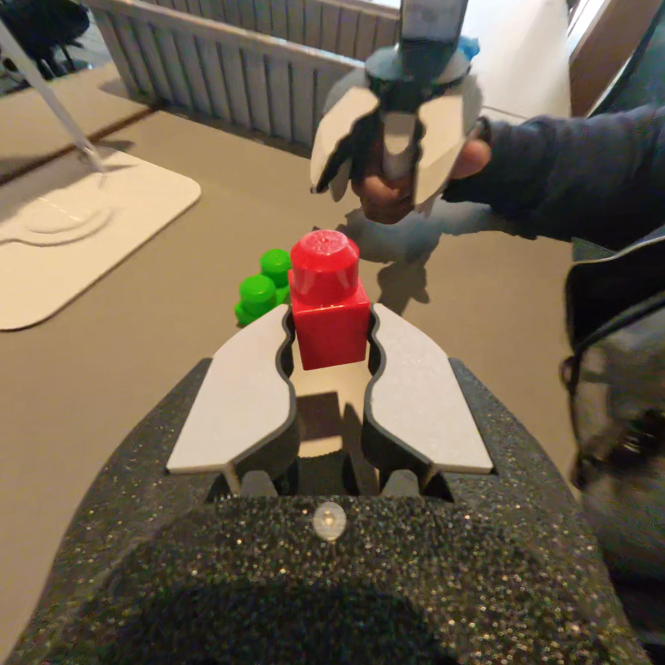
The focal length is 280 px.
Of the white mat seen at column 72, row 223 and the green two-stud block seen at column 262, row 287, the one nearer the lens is the green two-stud block.
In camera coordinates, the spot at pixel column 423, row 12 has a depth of 19.2 cm.
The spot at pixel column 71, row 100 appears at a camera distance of 39.5 cm.
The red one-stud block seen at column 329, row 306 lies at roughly 11.1 cm from the camera.
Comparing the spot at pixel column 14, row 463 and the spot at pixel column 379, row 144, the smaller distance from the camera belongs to the spot at pixel column 14, row 463.
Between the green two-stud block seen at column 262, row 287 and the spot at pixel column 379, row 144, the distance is 15.0 cm.
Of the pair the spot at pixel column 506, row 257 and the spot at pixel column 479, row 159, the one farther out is the spot at pixel column 506, row 257.
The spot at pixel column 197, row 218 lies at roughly 29.7 cm from the camera.
